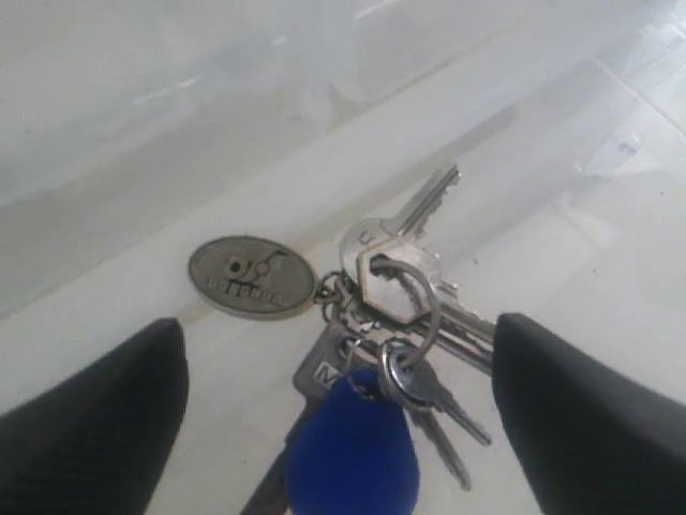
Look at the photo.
Looking at this photo, what's the depth of the spot at (643, 264)? In centimeters, please.
about 23.8 cm

How far away from the viewer does the spot at (509, 261) sit? In centimeters, please.
about 24.3 cm

Estimate how far from the lens the spot at (422, 127) is. In centimeters, please.
about 28.1 cm

Distance of the spot at (226, 55) from the lens? In centimeters, please.
about 31.3 cm

Report the depth value at the spot at (401, 29). In centimeters, please.
about 31.5 cm

What distance is the spot at (16, 62) from the camera at? In centimeters, please.
about 31.7 cm

What's the range from the camera to the spot at (451, 147)? In centimeters, please.
about 27.4 cm

Could you tell me how far apart the spot at (422, 127) and the spot at (509, 261) really are? In centimeters, please.
about 8.6 cm

